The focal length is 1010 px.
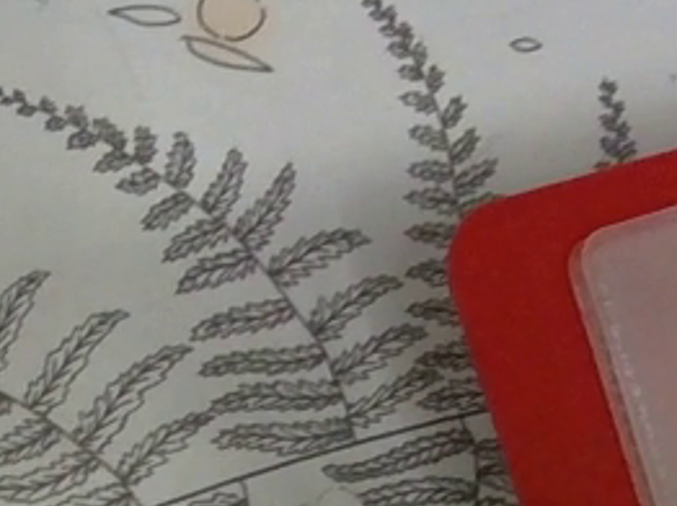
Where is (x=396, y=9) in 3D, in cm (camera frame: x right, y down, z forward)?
(0.7, -2.8, 11.7)

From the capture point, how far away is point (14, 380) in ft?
0.361

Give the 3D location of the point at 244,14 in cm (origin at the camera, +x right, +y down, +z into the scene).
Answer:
(-1.1, -2.7, 11.6)

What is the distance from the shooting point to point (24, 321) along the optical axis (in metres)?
0.111

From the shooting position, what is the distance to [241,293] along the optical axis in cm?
11.2

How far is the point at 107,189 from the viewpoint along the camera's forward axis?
0.113m

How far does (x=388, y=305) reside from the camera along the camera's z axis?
0.112 meters

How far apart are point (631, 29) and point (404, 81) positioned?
1.05 inches

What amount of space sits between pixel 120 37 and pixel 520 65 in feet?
0.149

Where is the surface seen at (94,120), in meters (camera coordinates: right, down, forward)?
(-0.028, -0.015, 0.114)

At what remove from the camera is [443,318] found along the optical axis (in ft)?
0.369

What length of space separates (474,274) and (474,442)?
0.062 feet

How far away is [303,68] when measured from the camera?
116 mm

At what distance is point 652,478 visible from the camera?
0.345 ft

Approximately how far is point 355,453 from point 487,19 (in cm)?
5.1

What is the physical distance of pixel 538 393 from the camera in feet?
0.345
